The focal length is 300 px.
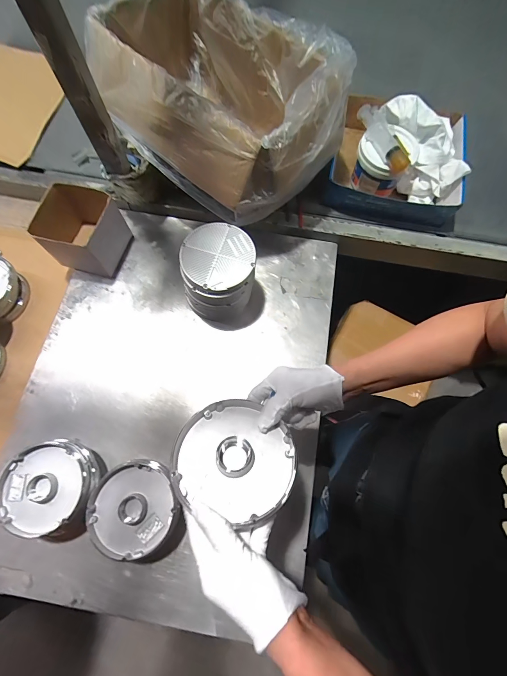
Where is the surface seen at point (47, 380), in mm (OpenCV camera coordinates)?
(-436, 89, 638)

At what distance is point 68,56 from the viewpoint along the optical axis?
0.469 metres

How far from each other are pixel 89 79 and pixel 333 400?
2.167 feet

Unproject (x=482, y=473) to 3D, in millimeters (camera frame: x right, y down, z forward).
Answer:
(147, 87, 194)

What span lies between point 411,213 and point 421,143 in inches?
7.05

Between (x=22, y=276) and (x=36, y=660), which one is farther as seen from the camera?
(x=36, y=660)

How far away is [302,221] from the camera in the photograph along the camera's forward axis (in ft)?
2.446

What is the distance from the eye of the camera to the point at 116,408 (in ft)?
2.029

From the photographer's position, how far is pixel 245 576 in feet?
0.865

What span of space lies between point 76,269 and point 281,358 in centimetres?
53.2

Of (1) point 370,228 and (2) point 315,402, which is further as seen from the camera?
(1) point 370,228

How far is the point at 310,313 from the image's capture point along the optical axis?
693 mm

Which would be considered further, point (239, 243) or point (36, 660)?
point (36, 660)

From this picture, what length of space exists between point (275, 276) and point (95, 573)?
26.58 inches

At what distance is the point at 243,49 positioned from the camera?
69.2 cm

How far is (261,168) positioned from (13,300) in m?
0.646

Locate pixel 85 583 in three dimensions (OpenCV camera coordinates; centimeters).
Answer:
(-28.9, 42.3, 52.0)

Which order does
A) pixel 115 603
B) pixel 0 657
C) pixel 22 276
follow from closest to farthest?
pixel 115 603
pixel 22 276
pixel 0 657

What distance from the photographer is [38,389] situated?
0.631m

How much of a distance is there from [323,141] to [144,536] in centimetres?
79.5

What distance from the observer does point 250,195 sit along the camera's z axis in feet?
1.944

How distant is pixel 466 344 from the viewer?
369 mm

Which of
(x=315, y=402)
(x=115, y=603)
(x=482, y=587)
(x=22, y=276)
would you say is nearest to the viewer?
(x=482, y=587)
